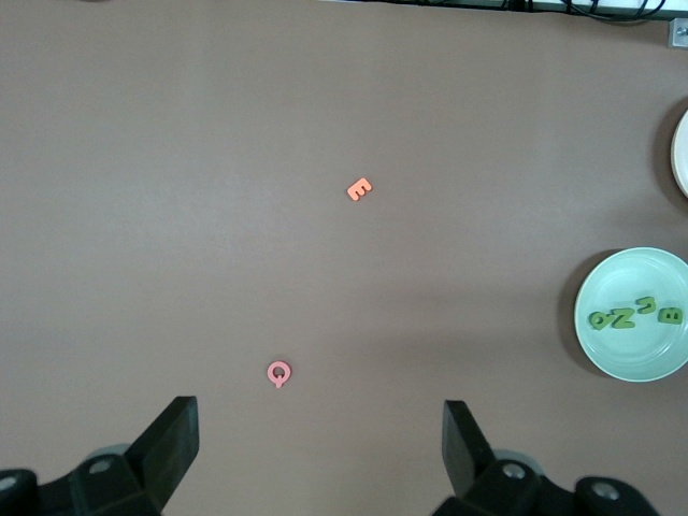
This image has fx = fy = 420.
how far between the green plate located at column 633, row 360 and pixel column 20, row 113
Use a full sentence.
The actual distance between the green plate located at column 633, row 360 and pixel column 20, row 113 is close to 965 mm.
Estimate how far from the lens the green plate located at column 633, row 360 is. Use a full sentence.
The green plate located at column 633, row 360 appears at a camera distance of 623 mm.
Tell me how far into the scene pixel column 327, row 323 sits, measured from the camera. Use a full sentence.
Relative to the camera, pixel column 327, row 323 sits at a depth of 612 mm.
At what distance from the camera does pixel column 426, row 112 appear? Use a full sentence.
The camera is separated from pixel column 426, row 112 by 607 mm.
